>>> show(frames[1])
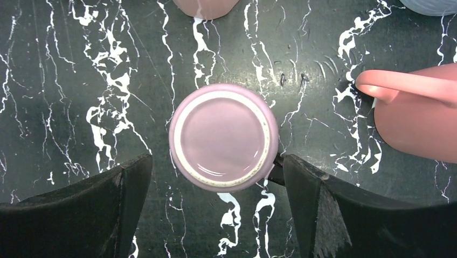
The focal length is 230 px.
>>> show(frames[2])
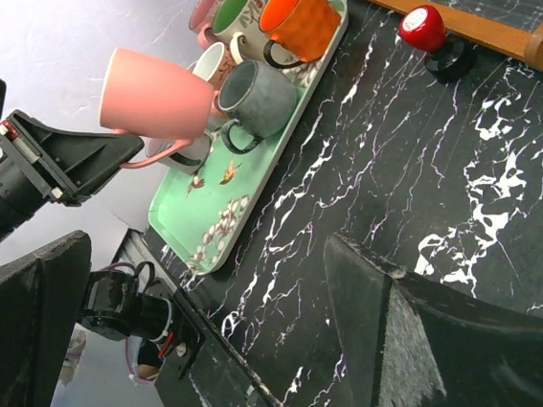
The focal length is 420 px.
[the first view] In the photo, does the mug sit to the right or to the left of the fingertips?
right
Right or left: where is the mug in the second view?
left
